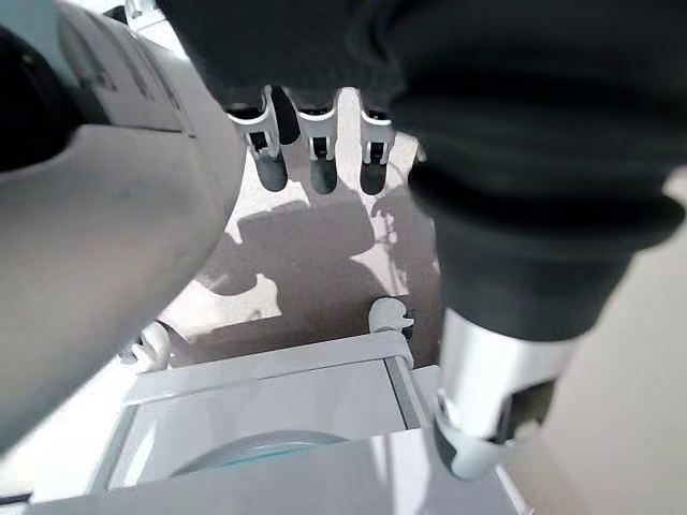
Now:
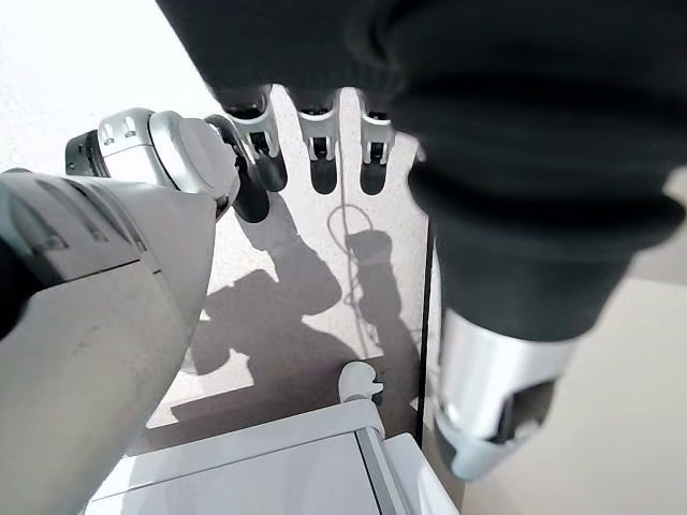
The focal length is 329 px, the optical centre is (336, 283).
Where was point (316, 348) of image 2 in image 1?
[346, 281]
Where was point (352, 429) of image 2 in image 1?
[381, 357]
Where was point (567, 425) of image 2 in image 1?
[610, 353]
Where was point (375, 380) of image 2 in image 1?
[405, 315]
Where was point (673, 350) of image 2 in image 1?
out of view
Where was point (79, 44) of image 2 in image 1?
out of view
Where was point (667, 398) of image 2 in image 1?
out of view
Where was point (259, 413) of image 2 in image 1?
[291, 341]
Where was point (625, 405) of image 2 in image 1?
[682, 327]
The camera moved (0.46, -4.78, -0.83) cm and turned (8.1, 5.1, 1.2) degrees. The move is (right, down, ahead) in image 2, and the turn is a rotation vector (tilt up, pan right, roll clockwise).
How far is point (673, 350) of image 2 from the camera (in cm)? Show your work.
Match in image 1: out of view, so can't triangulate
Depth by eye: about 32.1 cm
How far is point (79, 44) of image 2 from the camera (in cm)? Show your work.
Match in image 1: out of view, so can't triangulate
Depth by eye: about 52.3 cm
